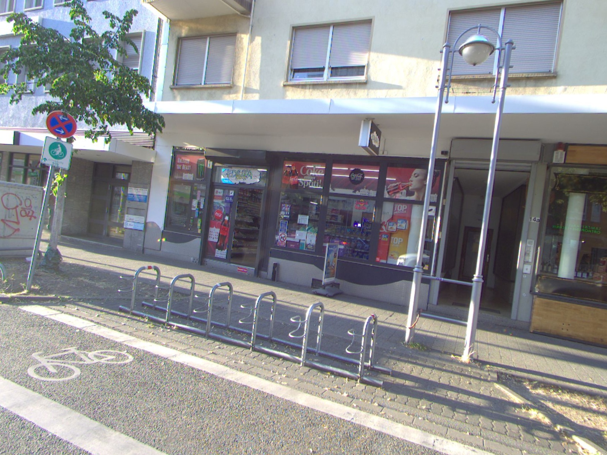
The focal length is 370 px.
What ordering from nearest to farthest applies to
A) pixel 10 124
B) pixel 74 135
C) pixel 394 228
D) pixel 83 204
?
pixel 74 135, pixel 394 228, pixel 83 204, pixel 10 124

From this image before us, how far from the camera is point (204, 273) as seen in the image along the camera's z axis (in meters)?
9.65

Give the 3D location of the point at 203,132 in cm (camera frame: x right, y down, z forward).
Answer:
(-284, -258, 1088)

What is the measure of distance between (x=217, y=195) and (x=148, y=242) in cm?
287

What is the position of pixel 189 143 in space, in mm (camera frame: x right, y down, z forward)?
(-3354, -2391, 11344)

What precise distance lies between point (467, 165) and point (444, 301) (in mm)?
3085

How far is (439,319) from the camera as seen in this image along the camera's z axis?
7.48m

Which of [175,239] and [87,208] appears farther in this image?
[87,208]

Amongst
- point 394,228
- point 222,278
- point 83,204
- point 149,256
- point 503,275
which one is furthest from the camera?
point 83,204

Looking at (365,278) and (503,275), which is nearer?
(365,278)

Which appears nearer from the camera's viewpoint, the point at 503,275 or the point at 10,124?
the point at 503,275

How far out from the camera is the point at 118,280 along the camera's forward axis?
7.82m

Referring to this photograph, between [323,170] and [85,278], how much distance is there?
5.59 meters

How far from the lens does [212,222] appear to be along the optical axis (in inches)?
427

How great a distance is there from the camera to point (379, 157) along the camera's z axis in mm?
8490

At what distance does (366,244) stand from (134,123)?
6236 mm

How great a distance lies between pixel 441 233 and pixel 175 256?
7610 millimetres

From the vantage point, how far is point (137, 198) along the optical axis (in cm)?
1203

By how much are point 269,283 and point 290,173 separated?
2.74 m

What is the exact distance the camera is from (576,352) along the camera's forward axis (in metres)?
6.09

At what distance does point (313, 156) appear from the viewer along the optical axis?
31.1 feet

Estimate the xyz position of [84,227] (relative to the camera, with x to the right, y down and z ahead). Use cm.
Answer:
(-810, 1, 1434)

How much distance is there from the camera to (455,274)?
13.0 meters
